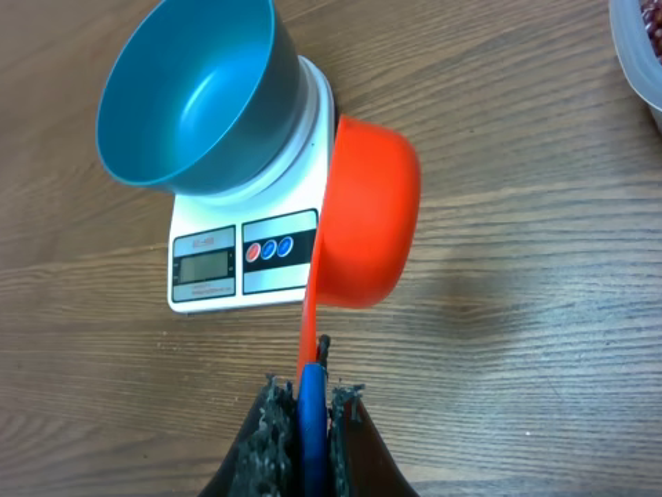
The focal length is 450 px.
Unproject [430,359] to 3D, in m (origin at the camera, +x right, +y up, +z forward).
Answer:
(0.060, -0.067, 0.270)

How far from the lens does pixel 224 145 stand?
0.893 feet

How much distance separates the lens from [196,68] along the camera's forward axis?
1.252ft

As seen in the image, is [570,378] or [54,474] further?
[54,474]

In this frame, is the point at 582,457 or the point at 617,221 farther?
the point at 617,221

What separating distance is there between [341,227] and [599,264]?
0.19 meters

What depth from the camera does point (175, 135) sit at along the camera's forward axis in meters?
0.38

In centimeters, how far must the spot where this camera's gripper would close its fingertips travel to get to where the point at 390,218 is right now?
5.6

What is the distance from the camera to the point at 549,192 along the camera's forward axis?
0.875 feet

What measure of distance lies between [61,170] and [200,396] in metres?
0.38

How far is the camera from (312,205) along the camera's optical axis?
0.32m

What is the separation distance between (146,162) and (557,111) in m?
0.30

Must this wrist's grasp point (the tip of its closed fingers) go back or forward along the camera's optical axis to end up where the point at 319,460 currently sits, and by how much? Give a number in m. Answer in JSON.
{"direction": "back", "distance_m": 0.021}

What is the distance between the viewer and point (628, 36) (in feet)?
0.65

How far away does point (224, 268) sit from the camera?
1.135 feet

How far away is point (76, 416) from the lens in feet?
1.32

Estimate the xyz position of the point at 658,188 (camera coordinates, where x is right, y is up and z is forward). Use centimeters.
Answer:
(17.6, 3.2, 24.1)

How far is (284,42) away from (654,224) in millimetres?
238

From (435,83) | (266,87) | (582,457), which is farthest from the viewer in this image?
(435,83)

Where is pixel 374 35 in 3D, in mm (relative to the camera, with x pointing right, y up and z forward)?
(36, 177, 370)

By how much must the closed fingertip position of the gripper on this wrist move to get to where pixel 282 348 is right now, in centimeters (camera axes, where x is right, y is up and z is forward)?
(-3.3, -3.7, 22.6)

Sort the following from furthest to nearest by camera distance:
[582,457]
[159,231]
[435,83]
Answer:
[159,231]
[435,83]
[582,457]

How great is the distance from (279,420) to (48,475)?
0.45 metres

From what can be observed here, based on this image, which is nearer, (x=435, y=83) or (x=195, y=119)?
(x=435, y=83)

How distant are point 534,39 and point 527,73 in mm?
27

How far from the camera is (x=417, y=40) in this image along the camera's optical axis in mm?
348

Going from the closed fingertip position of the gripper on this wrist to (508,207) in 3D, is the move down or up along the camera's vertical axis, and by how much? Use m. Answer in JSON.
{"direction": "up", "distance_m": 0.059}
